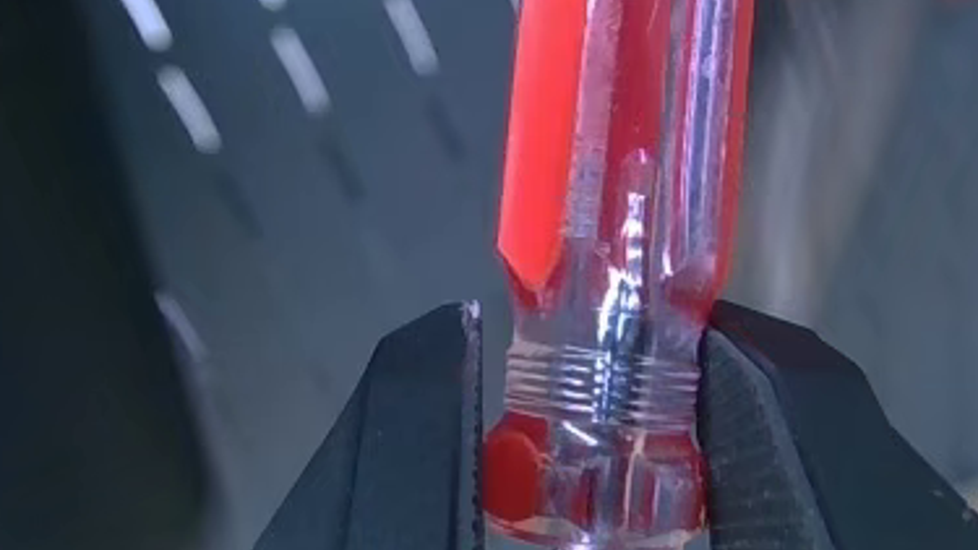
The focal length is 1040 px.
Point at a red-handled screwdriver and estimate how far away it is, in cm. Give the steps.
Location: (635, 3)
Edges: (498, 238), (729, 261)
Span in pixels = √((729 - 498)² + (261 - 238)²) = 232 px
Real span ≈ 2.2 cm
Depth = focal length × real span / span in pixels = 1040 × 2.2 / 232 = 9.9 cm
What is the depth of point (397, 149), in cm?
21.6
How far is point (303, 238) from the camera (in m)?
0.223
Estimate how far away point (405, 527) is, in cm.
6.7
